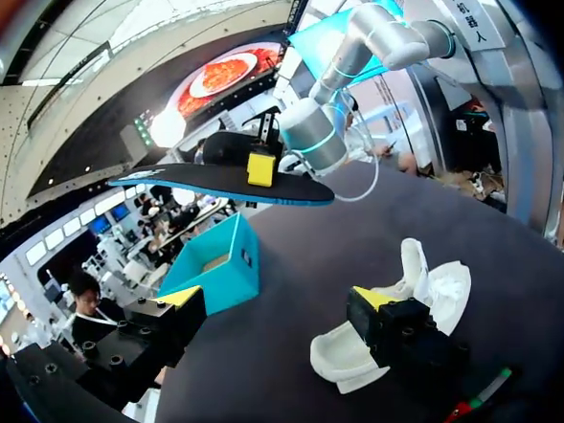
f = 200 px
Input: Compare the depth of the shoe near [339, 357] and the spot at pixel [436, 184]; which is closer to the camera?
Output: The shoe near [339, 357].
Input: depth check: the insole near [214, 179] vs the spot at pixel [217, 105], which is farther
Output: The spot at pixel [217, 105].
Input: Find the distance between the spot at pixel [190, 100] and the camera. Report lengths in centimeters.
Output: 540.1 cm.
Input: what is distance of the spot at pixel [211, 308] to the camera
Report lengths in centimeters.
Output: 52.6 cm.
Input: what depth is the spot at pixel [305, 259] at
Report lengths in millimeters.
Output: 565 mm.
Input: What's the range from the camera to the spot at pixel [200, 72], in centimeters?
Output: 495.8 cm.
